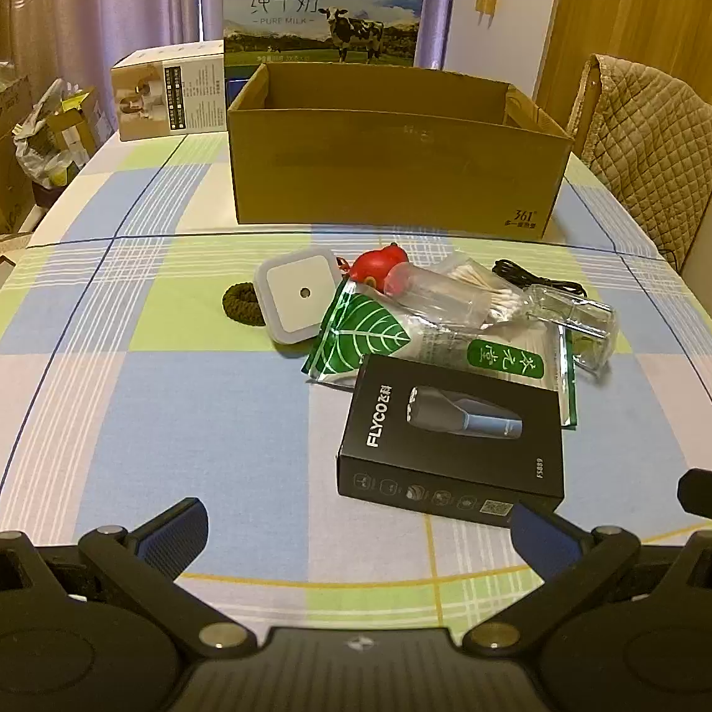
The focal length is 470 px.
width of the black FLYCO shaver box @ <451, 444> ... 9 centimetres.
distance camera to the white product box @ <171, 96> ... 55 centimetres.
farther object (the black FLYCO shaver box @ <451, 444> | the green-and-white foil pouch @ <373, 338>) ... The green-and-white foil pouch.
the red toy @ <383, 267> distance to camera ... 36 centimetres.
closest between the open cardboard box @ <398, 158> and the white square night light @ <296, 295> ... The white square night light.
